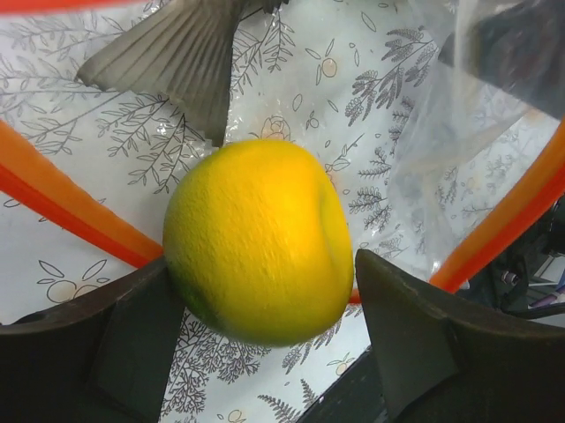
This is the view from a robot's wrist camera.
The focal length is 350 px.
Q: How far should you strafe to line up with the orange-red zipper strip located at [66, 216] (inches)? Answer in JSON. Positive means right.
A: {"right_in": -2.9}
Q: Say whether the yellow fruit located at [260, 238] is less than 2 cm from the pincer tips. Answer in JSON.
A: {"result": false}
